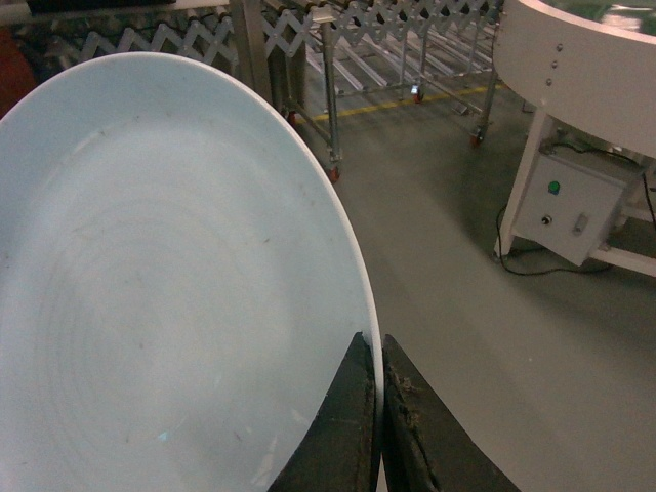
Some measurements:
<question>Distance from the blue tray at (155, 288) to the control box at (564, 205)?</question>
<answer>about 1398 mm</answer>
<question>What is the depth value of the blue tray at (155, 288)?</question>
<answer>about 131 mm</answer>
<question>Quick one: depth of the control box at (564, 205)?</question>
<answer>about 1280 mm</answer>
